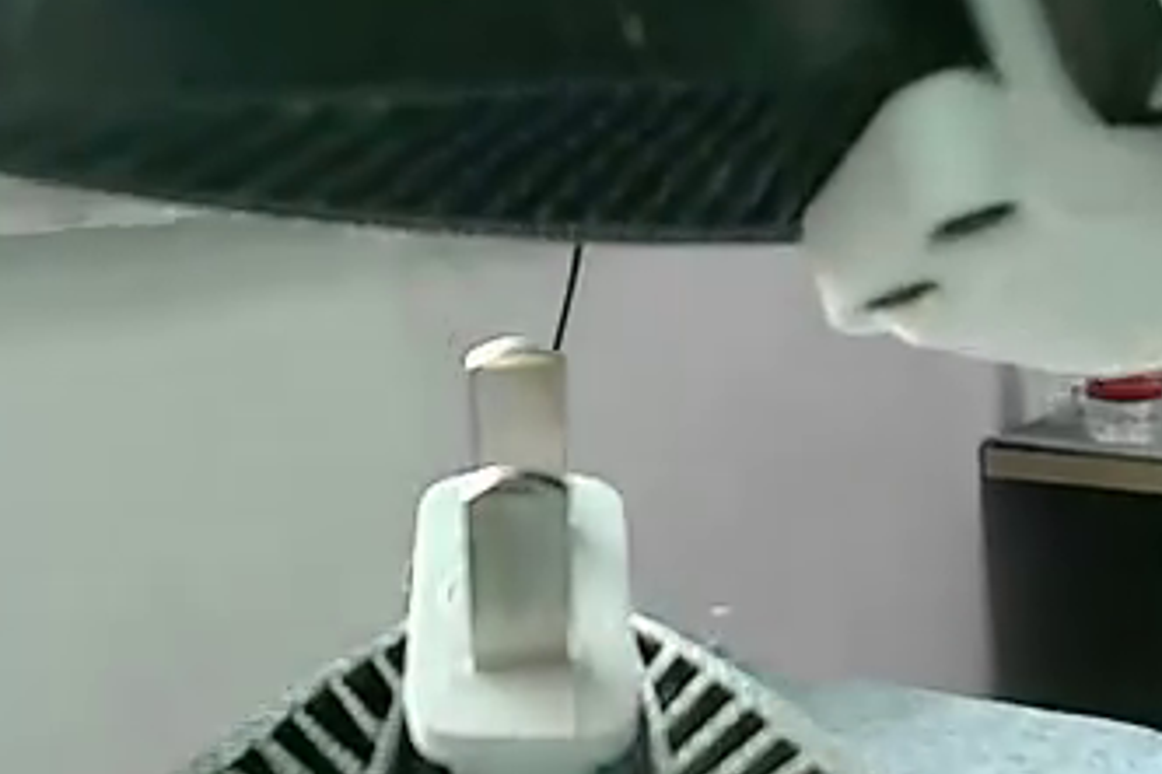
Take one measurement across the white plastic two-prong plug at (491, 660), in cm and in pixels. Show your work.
Real span ≈ 1.7 cm
Endpoints: (407, 660), (638, 660)
Span in the image = 638 − 407 = 231 px
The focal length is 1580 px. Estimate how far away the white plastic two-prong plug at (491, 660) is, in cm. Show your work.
Distance from the camera = focal length × real span / span in the image = 1580 × 1.7 / 231 = 11.6 cm
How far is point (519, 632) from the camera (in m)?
0.12
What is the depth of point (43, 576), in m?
0.57
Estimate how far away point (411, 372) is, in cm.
70.8
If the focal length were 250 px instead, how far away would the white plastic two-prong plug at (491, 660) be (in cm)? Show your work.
Distance from the camera = focal length × real span / span in the image = 250 × 1.7 / 231 = 1.8 cm
